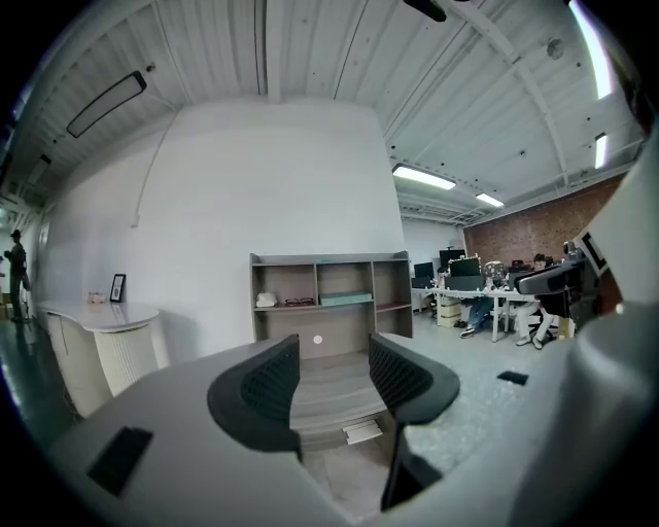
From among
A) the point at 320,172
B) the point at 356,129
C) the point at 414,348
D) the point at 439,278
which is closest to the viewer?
the point at 414,348

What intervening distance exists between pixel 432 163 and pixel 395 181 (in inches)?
28.24

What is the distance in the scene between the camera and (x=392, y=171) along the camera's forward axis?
172.7cm

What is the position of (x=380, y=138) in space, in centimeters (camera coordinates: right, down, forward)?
(42.4, -108.3, 112.1)

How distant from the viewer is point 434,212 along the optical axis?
3874 millimetres

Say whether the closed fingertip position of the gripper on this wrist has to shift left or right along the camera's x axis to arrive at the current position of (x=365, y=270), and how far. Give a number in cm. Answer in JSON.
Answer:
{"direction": "right", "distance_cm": 18.6}

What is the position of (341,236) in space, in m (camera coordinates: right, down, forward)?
(0.056, -0.153, 0.928)

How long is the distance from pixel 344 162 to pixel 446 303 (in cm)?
305.1

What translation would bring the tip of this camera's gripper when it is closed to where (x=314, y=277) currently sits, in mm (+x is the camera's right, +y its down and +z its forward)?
(-93, 24, 631)

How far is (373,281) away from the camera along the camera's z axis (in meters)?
0.809

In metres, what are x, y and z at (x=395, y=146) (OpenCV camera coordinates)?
(0.868, -1.568, 1.745)

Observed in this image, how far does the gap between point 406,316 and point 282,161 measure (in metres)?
1.282

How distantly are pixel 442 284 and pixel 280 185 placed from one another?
323.6 cm

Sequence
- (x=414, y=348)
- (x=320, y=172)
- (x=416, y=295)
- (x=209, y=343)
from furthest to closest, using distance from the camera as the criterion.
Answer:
(x=416, y=295) > (x=320, y=172) > (x=209, y=343) > (x=414, y=348)

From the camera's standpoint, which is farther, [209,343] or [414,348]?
[209,343]

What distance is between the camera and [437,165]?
2.056 m

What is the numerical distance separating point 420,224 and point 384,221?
3937 mm

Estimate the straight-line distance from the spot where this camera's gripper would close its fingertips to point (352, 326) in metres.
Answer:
0.855

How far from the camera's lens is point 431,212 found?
389.8cm

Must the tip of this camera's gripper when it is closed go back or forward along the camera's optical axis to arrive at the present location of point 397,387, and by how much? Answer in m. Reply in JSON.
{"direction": "back", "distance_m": 0.047}

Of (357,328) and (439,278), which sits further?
(439,278)

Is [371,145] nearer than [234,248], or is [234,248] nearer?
[234,248]

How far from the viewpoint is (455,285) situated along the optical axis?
2311 millimetres

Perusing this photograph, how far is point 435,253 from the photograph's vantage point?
4.152 m

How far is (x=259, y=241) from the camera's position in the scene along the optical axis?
32.22 inches

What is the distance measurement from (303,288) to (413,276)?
3.767 meters

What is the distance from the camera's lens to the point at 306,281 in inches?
33.70
